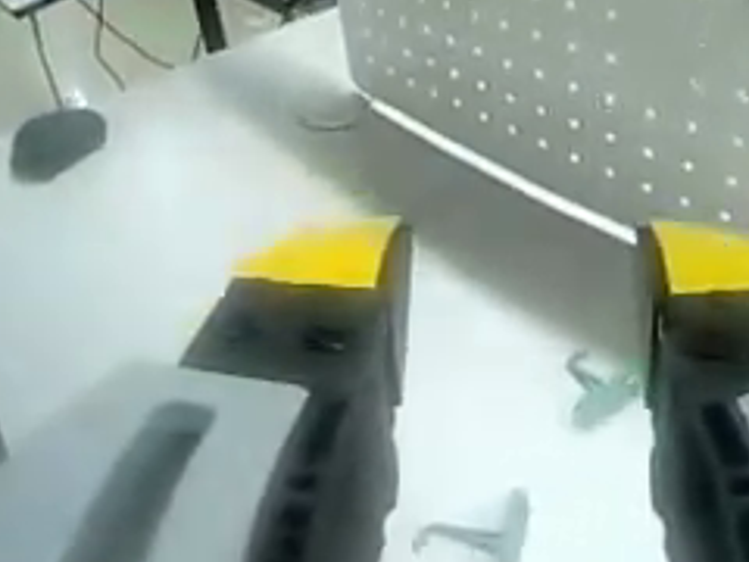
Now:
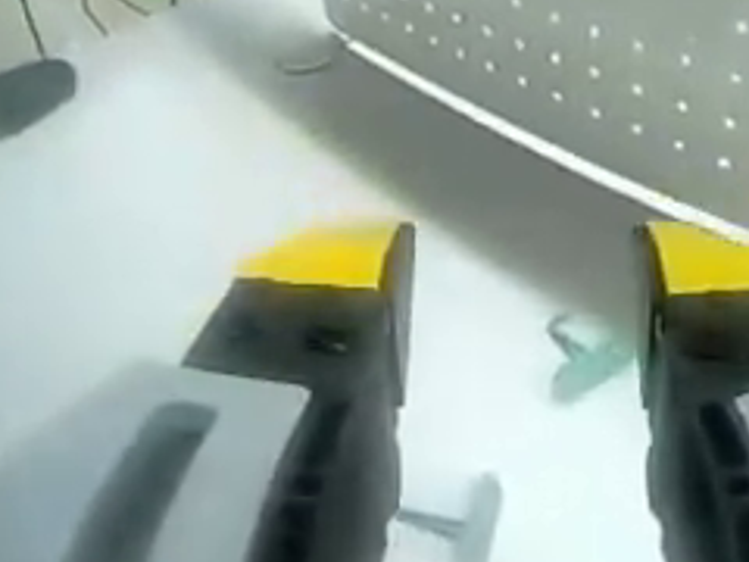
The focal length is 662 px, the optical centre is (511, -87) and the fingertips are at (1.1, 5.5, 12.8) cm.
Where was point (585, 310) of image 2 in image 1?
[600, 347]
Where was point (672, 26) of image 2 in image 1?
[680, 96]
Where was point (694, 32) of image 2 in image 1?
[700, 102]
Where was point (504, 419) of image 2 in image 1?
[528, 444]
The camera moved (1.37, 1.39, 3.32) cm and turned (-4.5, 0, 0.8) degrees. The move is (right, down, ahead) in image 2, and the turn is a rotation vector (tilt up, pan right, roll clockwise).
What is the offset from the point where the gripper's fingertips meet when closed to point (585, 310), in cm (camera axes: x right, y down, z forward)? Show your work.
Same point in image 1: (600, 347)
Lens distortion: too large to triangulate
Depth ≈ 27.0 cm
Right of the camera ≈ 3.5 cm
Down from the camera ≈ 18.7 cm
From the fingertips = (right, down, depth) - fingertips = (3.5, 18.7, 27.0) - (1.1, 5.5, 12.8) = (2.4, 13.2, 14.2) cm
If I closed now, would that point be between the fingertips? no
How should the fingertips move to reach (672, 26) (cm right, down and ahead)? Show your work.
Same point in image 1: (680, 96)
Lens distortion: too large to triangulate
Depth ≈ 28.9 cm
Right of the camera ≈ 7.3 cm
Down from the camera ≈ 5.1 cm
From the fingertips = (right, down, depth) - fingertips = (7.3, 5.1, 28.9) - (1.1, 5.5, 12.8) = (6.2, -0.4, 16.1) cm
If I closed now, would that point be between the fingertips? no
